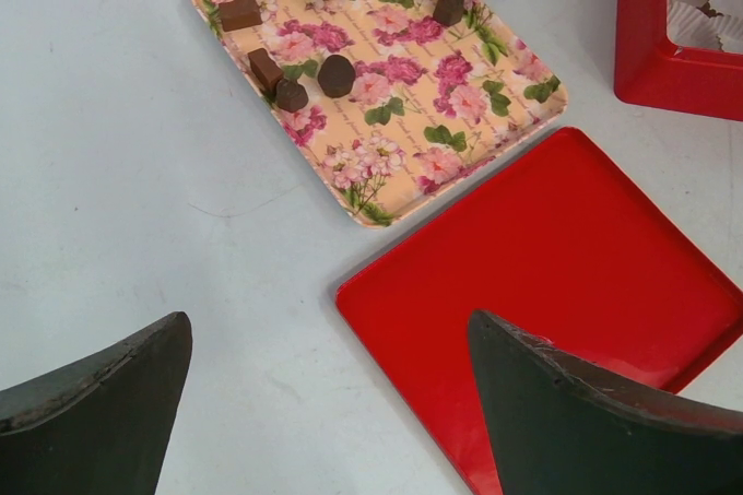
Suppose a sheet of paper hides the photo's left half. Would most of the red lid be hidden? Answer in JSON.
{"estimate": "no"}
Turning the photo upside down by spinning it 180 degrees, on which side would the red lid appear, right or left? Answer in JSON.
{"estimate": "left"}
